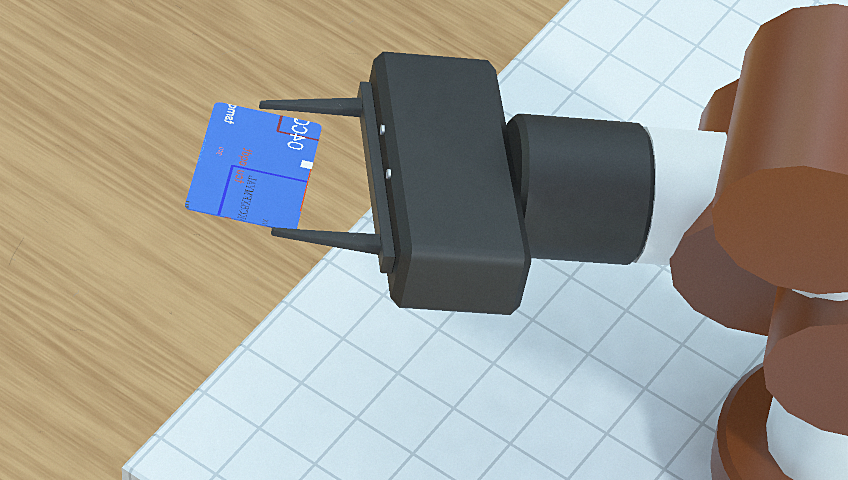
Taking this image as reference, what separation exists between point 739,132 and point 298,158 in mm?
240

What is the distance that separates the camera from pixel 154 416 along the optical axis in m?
2.637

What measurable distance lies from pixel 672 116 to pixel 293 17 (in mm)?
1131

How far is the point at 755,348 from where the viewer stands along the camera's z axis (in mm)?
1716

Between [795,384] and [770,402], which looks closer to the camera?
[795,384]

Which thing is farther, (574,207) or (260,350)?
(260,350)

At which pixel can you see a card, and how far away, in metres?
[254, 166], 1.567 metres

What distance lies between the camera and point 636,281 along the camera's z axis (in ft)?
5.705

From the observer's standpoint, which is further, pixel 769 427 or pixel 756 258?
pixel 769 427

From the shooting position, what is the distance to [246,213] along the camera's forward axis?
153.9 centimetres

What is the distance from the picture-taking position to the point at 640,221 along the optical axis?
1.571 meters

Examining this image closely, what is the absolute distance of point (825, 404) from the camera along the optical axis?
153.9 cm

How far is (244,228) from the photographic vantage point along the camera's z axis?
9.049ft

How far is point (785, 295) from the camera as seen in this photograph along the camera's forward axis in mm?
1527

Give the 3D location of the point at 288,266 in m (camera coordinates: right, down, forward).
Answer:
(-0.114, 0.022, 2.736)

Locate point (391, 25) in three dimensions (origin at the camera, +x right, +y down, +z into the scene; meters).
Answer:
(-0.029, -0.191, 2.904)

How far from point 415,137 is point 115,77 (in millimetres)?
1307

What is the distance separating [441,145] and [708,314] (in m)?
0.163
